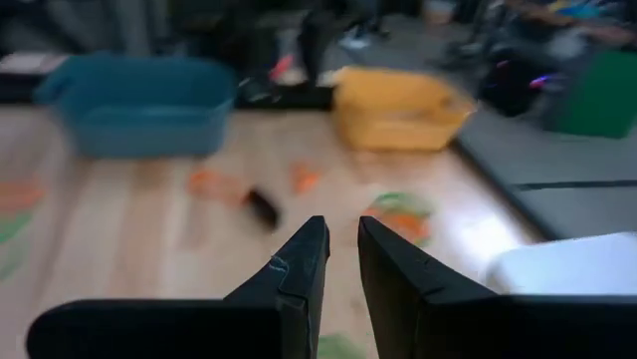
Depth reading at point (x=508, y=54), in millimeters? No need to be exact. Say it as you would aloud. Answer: Two thousand nine hundred twenty-nine millimetres
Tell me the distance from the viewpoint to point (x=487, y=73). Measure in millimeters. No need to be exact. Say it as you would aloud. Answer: Three thousand one hundred fifty-one millimetres
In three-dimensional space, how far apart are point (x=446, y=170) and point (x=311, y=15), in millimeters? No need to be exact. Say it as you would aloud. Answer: Three hundred eighteen millimetres
